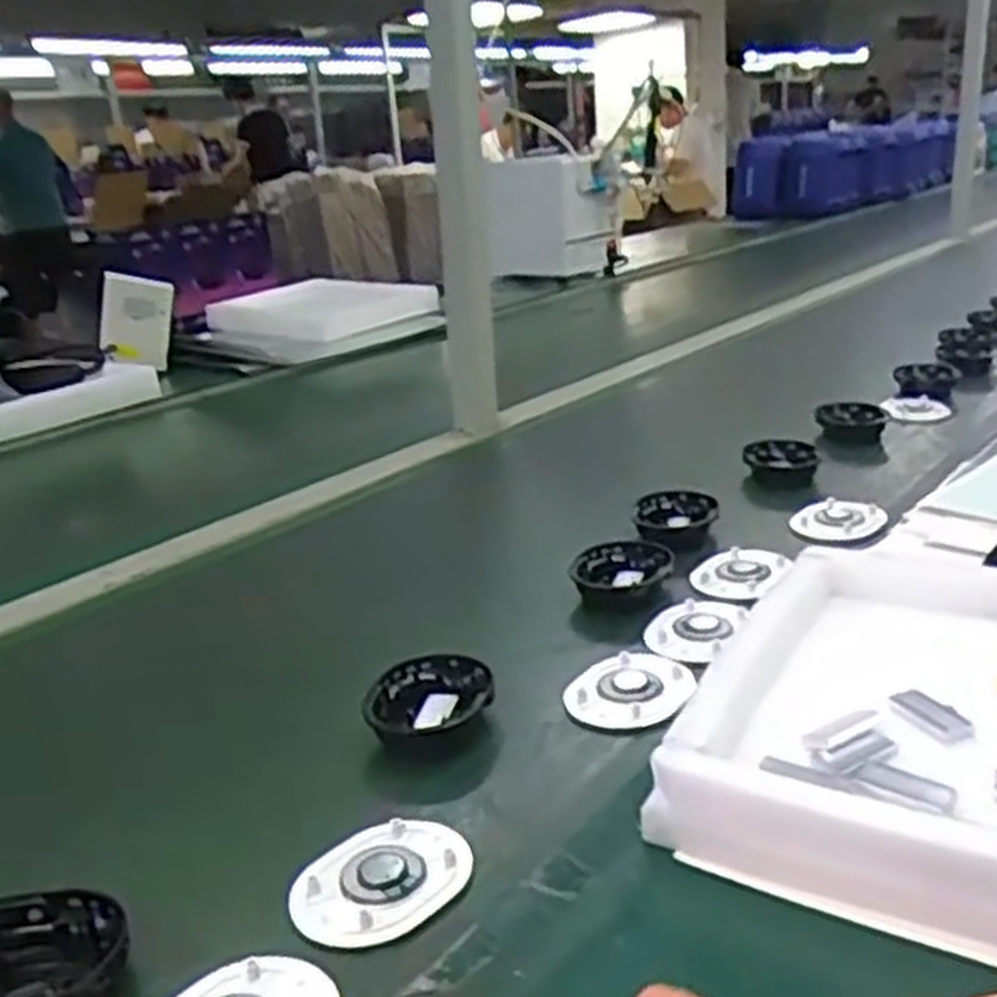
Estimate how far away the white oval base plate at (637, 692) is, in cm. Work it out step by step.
Opposite edges: (566, 713), (692, 671)
Physical size ≈ 8.4 cm
Size in the image = √((692 − 566)² + (713 − 671)²) = 133 px
Focal length ≈ 1050 px
Distance from the camera = focal length × physical size ÷ size in the image = 1050 × 8.4 ÷ 133 = 66.3 cm
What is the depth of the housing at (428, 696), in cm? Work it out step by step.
Opposite edges: (362, 704), (494, 685)
Physical size ≈ 8.1 cm
Size in the image = √((494 − 362)² + (704 − 685)²) = 133 px
Distance from the camera = focal length × physical size ÷ size in the image = 1050 × 8.1 ÷ 133 = 63.9 cm
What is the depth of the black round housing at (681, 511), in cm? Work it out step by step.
Opposite edges: (634, 512), (719, 510)
Physical size ≈ 7.5 cm
Size in the image = √((719 − 634)² + (512 − 510)²) = 85 px
Distance from the camera = focal length × physical size ÷ size in the image = 1050 × 7.5 ÷ 85 = 92.6 cm
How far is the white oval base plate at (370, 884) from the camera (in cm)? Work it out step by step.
Opposite edges: (299, 934), (462, 836)
Physical size ≈ 9.1 cm
Size in the image = √((462 − 299)² + (934 − 836)²) = 190 px
Distance from the camera = focal length × physical size ÷ size in the image = 1050 × 9.1 ÷ 190 = 50.3 cm
